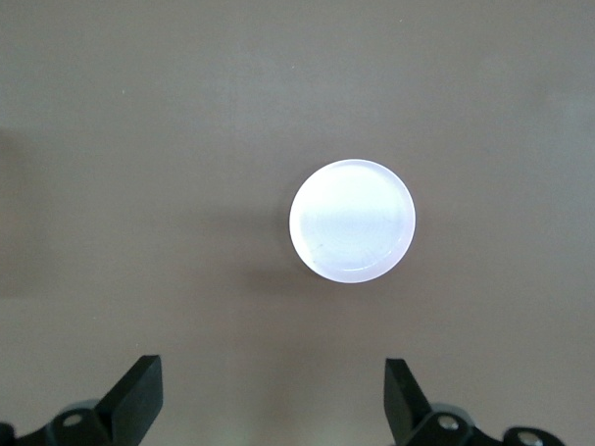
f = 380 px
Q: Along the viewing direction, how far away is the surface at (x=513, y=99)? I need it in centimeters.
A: 54.3 cm.
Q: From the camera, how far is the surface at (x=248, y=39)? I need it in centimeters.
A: 52.5 cm.
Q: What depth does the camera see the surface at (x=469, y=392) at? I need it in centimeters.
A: Its depth is about 63.0 cm.
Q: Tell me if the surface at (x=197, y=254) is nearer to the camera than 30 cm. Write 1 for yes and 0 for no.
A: 0
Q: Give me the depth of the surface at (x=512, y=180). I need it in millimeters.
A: 565 mm, roughly.
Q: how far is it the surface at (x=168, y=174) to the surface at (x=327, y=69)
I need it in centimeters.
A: Estimated: 27.5 cm.
